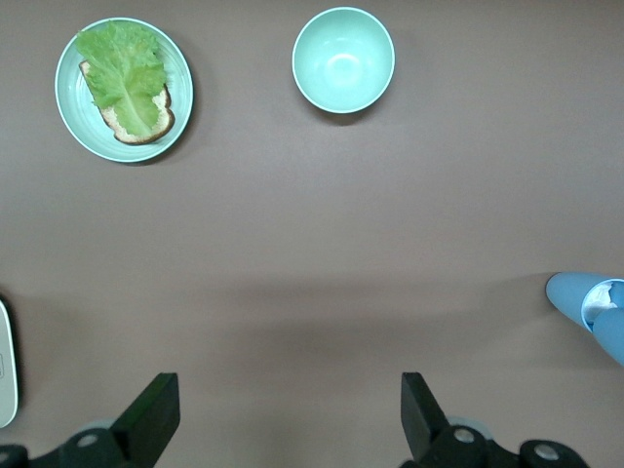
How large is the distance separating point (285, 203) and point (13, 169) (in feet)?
1.385

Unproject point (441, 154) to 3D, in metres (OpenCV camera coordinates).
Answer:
(0.185, -0.123, 0.553)

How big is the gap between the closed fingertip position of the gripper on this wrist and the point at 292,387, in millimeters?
474

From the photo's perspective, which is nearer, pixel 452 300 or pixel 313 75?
pixel 313 75

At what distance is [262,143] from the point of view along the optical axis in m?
0.559

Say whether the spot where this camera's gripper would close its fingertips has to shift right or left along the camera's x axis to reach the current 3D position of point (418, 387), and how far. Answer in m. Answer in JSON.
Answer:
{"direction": "right", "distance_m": 0.047}

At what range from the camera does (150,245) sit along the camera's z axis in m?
0.583

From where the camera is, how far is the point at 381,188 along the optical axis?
0.561 m

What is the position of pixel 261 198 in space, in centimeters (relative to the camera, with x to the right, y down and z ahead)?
(-8.0, -6.0, 56.9)

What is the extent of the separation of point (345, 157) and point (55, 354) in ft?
1.848

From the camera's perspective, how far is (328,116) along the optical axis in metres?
0.551

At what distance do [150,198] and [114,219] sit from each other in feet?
0.221

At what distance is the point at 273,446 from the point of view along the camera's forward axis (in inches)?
24.29

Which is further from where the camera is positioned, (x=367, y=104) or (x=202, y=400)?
(x=202, y=400)

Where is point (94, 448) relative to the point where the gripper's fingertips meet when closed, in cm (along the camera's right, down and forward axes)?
(-4.9, -0.6, -6.4)

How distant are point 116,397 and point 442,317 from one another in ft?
1.777

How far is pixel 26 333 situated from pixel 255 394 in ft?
1.261

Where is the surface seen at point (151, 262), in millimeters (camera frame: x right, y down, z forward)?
(-254, 38, 586)

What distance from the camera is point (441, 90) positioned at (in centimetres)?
54.2

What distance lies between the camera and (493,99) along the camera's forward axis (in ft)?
1.776

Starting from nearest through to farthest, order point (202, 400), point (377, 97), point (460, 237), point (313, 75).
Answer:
point (377, 97)
point (313, 75)
point (460, 237)
point (202, 400)

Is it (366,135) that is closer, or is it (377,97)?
(377,97)

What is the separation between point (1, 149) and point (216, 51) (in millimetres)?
363

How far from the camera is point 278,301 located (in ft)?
1.925

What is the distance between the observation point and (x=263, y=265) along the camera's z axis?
581mm

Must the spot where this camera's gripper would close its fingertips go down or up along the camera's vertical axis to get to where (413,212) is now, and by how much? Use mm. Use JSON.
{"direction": "up", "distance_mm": 101}

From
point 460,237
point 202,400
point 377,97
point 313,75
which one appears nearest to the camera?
point 377,97
